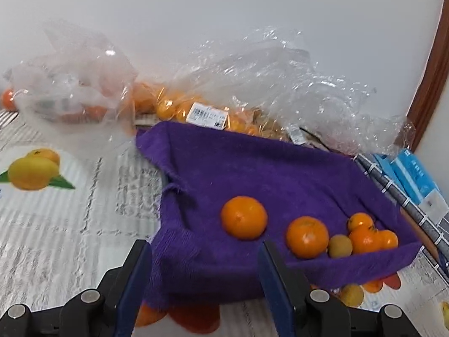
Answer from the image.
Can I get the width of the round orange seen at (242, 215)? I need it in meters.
Close to 0.041 m.
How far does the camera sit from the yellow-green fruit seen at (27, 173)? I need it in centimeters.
That's 21.5 cm.
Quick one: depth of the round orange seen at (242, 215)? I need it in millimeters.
Roughly 216 mm.
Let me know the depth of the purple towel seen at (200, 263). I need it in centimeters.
About 15.6 cm.
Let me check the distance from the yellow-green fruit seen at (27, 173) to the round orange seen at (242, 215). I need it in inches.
I'd say 8.3 in.
